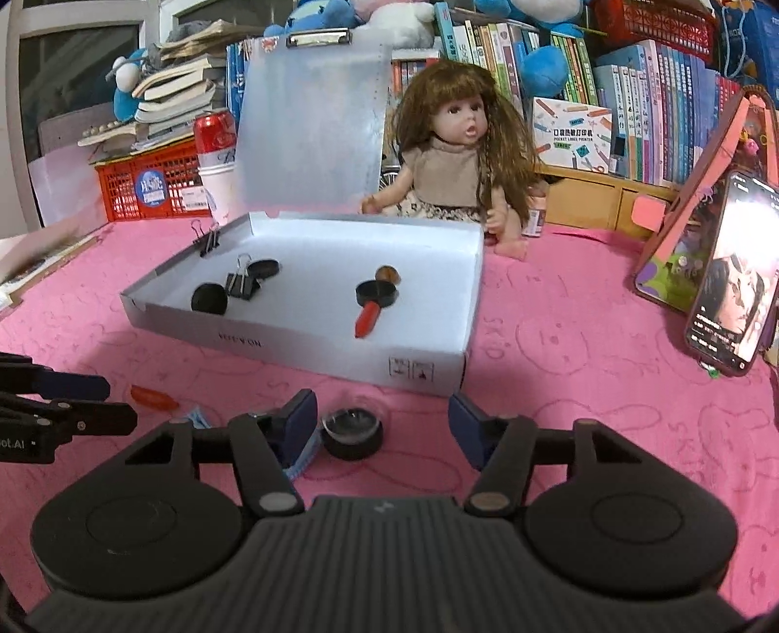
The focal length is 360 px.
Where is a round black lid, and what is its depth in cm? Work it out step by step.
Pixel: (353, 431)
Edge pixels: (321, 434), (383, 434)
Apparent span = 383 − 321 = 62 px
True span ≈ 3.3 cm
Depth = focal length × true span ÷ apparent span = 360 × 3.3 ÷ 62 = 19.2 cm
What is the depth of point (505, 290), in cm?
33.0
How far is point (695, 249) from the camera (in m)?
0.26
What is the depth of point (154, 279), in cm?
30.7
